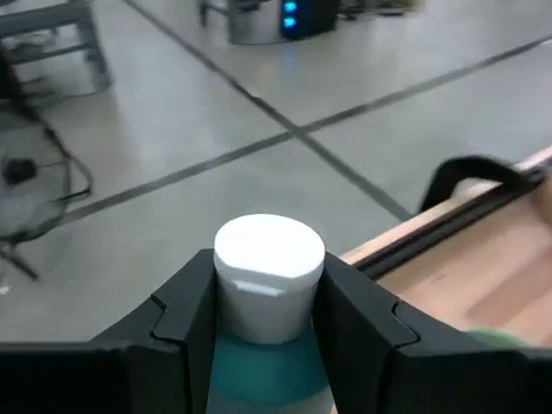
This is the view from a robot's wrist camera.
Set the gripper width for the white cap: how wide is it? 0.9 inches
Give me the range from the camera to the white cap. 3.7 inches
